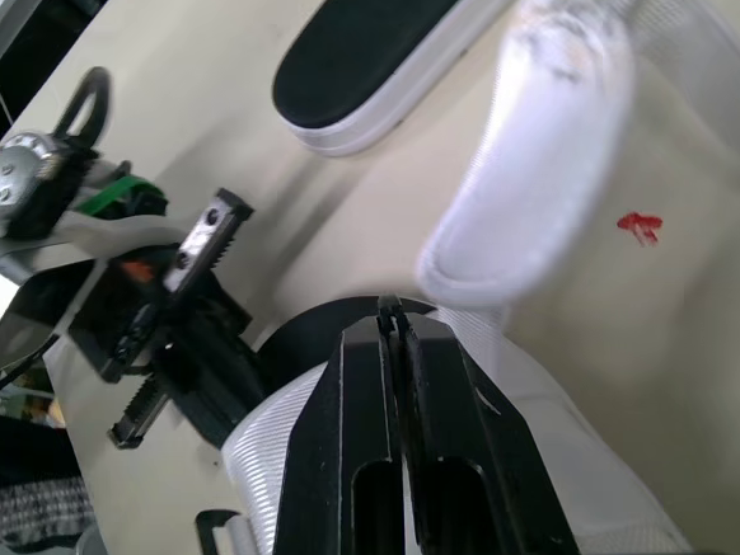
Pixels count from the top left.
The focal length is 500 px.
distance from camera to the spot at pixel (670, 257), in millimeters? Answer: about 160 millimeters
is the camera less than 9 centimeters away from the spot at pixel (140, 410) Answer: no
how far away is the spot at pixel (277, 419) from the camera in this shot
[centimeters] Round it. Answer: about 14 centimeters
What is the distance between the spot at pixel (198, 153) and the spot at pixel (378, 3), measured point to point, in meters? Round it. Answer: about 0.15 meters
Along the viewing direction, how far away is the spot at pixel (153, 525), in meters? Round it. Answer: about 0.24 meters
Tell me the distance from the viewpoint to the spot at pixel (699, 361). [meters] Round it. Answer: about 0.15 meters
